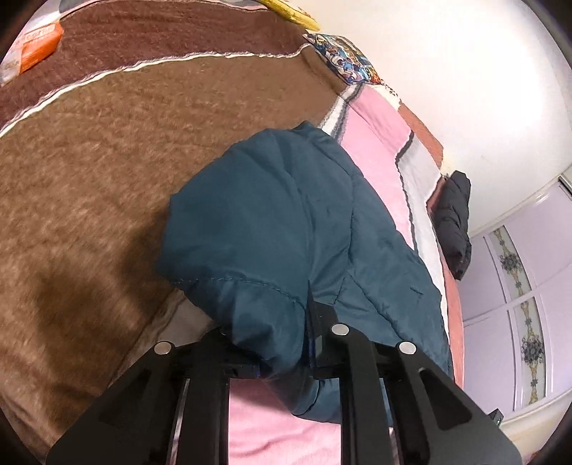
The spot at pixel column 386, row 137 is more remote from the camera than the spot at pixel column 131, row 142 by 704 millimeters.
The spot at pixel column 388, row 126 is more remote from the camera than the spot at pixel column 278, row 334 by 770 millimeters.
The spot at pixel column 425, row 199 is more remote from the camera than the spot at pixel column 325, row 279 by 838 millimeters.
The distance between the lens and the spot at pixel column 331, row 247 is 160 millimeters.
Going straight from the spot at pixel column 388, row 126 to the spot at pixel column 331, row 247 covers 959 millimeters.
